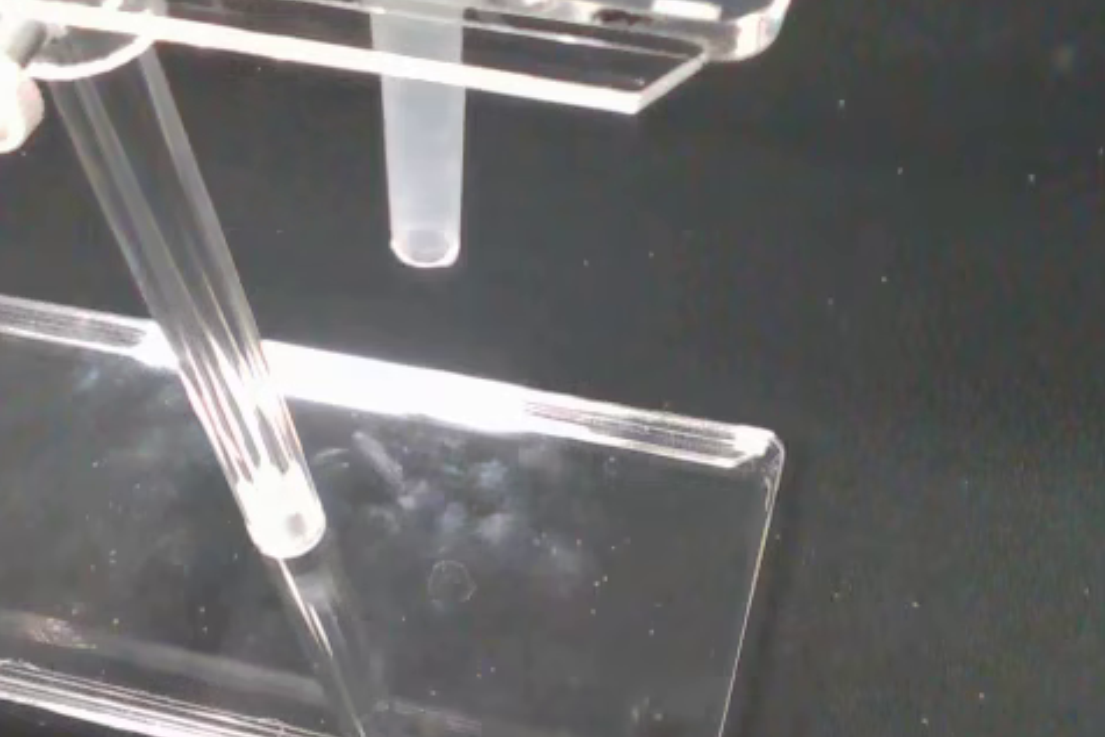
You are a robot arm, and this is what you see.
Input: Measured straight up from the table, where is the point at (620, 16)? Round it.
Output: Roughly 18 cm.
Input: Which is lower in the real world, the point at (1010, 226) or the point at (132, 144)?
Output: The point at (1010, 226).
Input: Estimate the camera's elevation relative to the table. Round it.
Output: Roughly 26 cm.
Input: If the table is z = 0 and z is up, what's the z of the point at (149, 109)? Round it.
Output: Roughly 13 cm.
